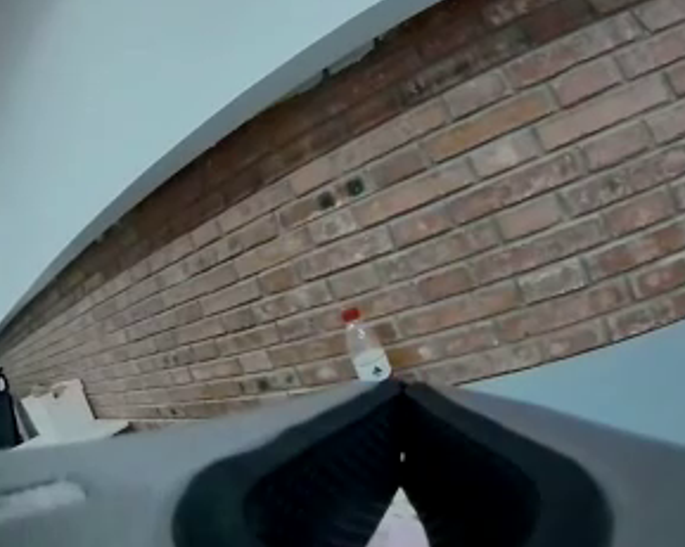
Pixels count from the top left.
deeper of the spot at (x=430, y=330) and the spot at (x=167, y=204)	spot at (x=167, y=204)
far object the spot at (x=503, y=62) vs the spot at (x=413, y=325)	spot at (x=413, y=325)
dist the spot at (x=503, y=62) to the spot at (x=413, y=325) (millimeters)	516
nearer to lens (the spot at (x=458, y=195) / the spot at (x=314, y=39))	spot at (x=314, y=39)
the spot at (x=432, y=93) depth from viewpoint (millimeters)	563
